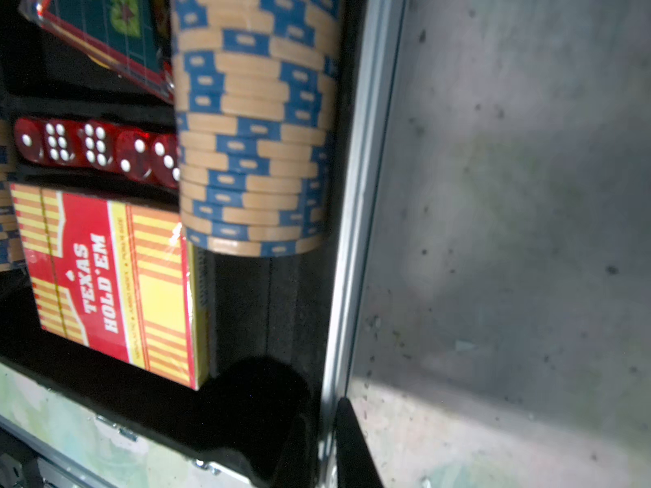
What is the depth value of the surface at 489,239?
8.5 cm
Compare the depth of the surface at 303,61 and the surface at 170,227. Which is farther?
the surface at 170,227
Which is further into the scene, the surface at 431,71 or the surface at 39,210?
the surface at 39,210
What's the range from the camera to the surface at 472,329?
9.3 cm
